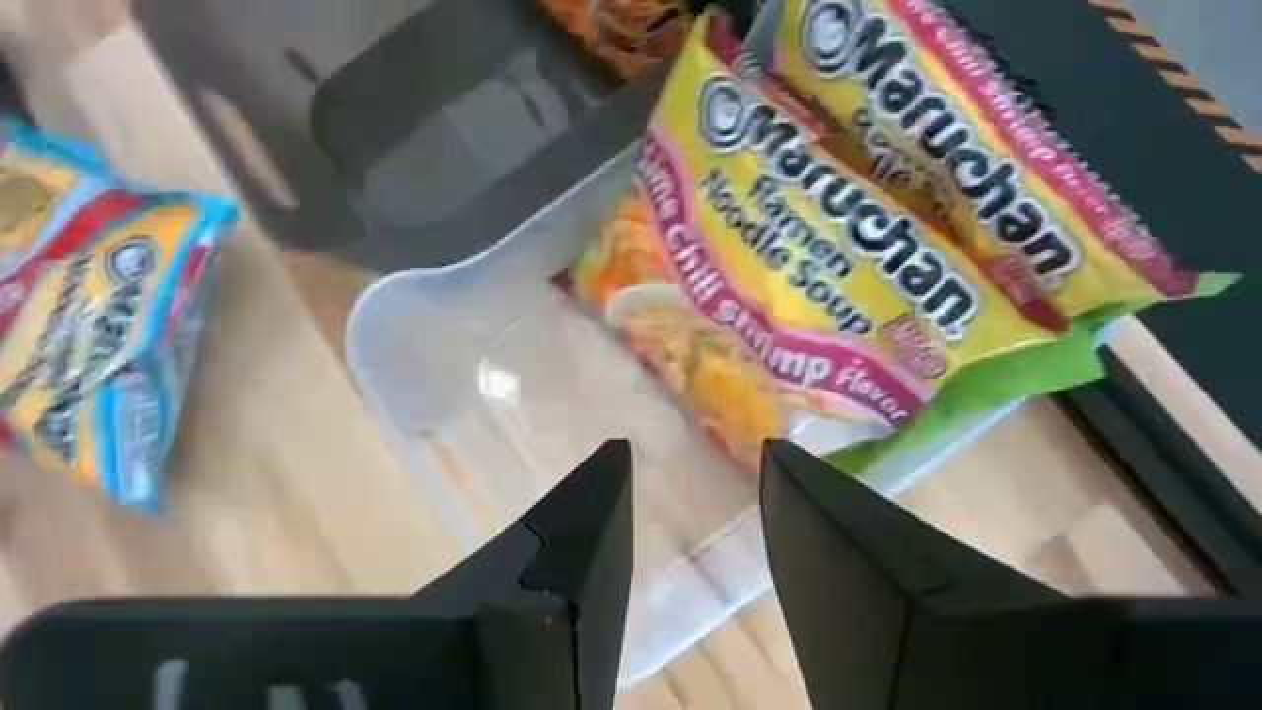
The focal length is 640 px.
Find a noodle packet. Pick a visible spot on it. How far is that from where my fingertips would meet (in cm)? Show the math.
Where the fingertips would meet: at (704, 469), depth ≈ 10.9 cm
Noodle packet: at (107, 243), depth ≈ 25.2 cm
Forward = object depth - fingertip depth = 25.2 - 10.9 = 14.3 cm
Right of the fingertips ≈ -22.4 cm
Down from the fingertips ≈ -6.5 cm
Straight-line distance = sqrt(forward^2 + right^2 + down^2) = sqrt(14.3^2 + (-22.4)^2 + (-6.5)^2) = 27.4 cm
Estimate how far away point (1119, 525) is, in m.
0.231
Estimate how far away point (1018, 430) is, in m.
0.240
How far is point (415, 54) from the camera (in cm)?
29.6
